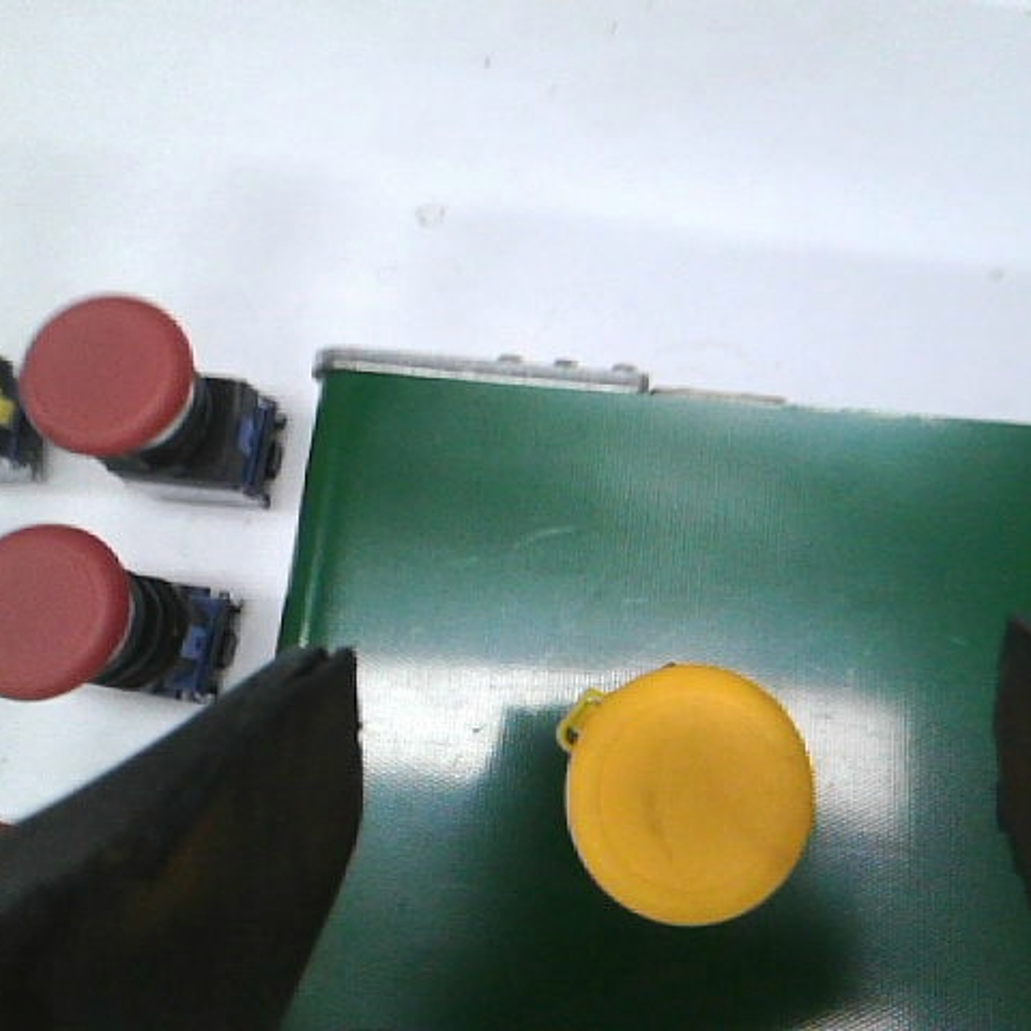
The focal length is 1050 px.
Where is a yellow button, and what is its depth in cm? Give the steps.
Pixel: (686, 795)
Edges: (675, 664), (705, 924)
Size in pixels = sqrt((705 - 675)^2 + (924 - 664)^2) = 262 px
Real size: about 3.4 cm
Distance = focal length * real size / size in pixels = 1050 * 3.4 / 262 = 13.6 cm
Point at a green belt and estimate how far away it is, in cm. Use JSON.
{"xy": [952, 557], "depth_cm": 24.1}
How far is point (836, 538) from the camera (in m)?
0.24
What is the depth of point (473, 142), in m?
0.34
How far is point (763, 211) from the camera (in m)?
0.34
